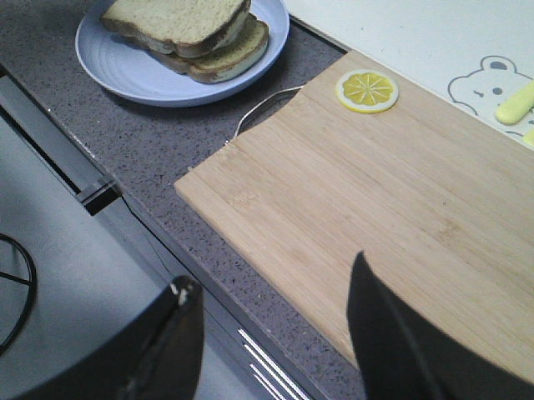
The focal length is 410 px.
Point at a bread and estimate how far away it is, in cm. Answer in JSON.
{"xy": [188, 28], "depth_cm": 40.0}
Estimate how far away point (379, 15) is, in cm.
48.4
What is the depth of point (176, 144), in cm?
39.1
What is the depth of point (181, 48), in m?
0.397
